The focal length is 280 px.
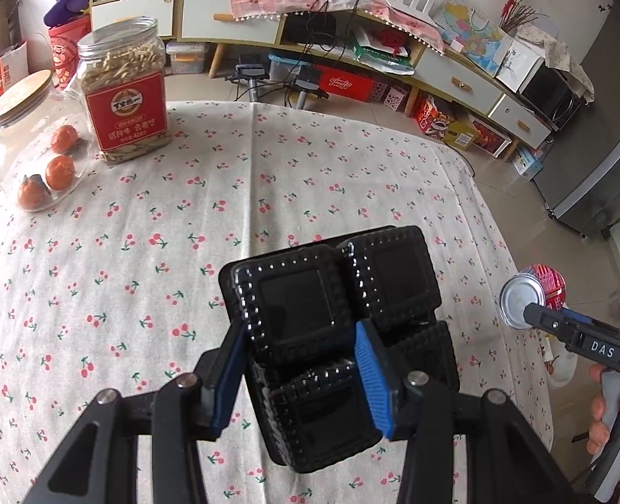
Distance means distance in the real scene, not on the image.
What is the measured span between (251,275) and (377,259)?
0.183 ft

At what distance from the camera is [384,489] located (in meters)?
0.164

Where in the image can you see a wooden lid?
(20, 96)

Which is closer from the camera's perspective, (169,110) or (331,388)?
(331,388)

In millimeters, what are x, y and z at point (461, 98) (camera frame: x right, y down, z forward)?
(692, -697, 981)

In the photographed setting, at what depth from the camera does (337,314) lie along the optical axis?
0.367 ft

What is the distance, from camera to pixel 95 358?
0.513 ft

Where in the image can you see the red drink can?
(534, 295)

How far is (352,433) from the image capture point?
0.098 meters

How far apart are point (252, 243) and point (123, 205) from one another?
138mm

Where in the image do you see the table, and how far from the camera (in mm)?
(268, 164), 300 mm

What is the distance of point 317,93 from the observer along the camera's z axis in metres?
0.890

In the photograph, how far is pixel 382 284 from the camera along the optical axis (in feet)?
0.393

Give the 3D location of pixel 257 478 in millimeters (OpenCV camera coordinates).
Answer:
(-37, 163, 149)

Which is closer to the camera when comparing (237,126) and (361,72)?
(237,126)

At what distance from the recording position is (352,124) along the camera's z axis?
1.275ft

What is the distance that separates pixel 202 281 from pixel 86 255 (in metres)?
0.120

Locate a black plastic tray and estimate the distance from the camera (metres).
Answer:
(335, 349), 0.109 metres

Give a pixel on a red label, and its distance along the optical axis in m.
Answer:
(125, 96), 0.190 m

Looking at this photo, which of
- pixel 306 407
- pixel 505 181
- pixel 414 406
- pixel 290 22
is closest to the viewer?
pixel 414 406

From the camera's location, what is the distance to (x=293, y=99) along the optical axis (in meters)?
0.918

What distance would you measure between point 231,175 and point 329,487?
0.996ft
